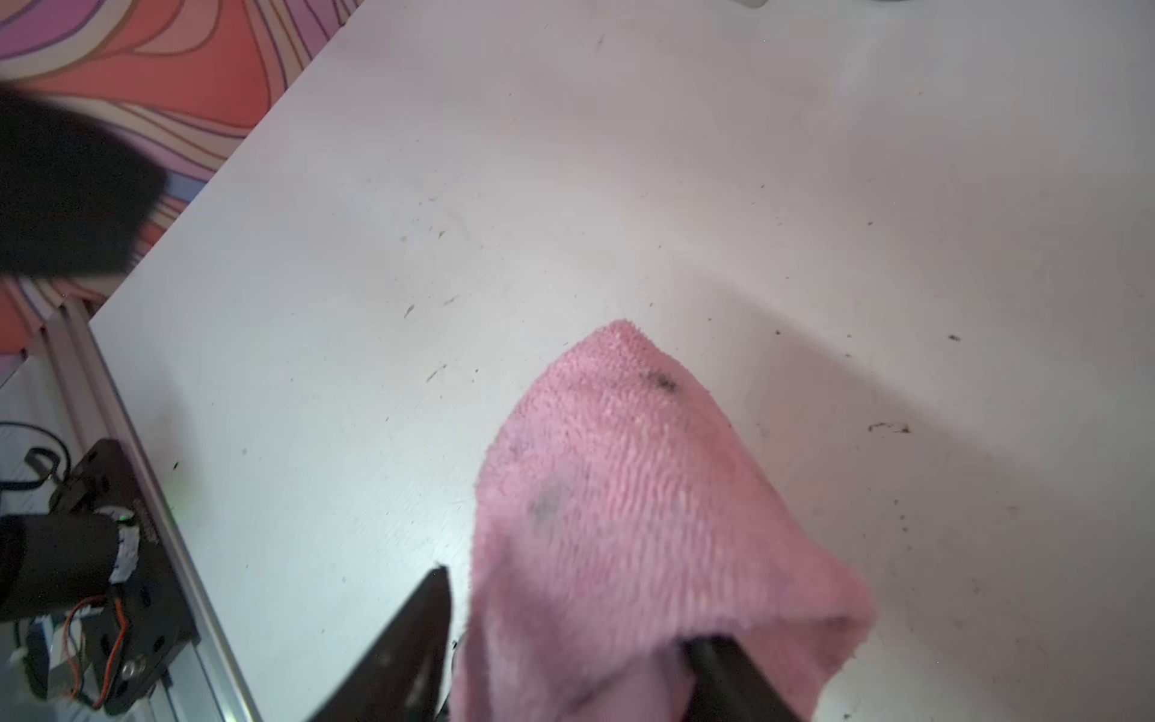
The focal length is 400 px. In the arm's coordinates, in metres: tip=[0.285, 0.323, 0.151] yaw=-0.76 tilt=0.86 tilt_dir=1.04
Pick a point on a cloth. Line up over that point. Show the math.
Cloth: at (624, 488)
Spot straight below the gripper: (624, 556)
Gap right in the picture: about 0.017 m
Gap up in the picture: about 0.019 m
Picture right, in the arm's axes = (cos(yaw), sin(yaw)) = (cos(-0.76), sin(-0.76)) = (0.725, -0.689)
Picture up, in the arm's axes = (-sin(yaw), cos(yaw)) = (0.689, 0.725)
Move = gap right * picture right + gap up * picture up = 0.017 * (0.725, -0.689) + 0.019 * (0.689, 0.725) = (0.025, 0.002) m
Goal = tip + move = (0.285, 0.323) + (0.025, 0.002) = (0.310, 0.325) m
Distance to move = sqrt(0.025^2 + 0.002^2) = 0.025 m
Lined up before the move (within 0.02 m)? 0.025 >= 0.02, so no
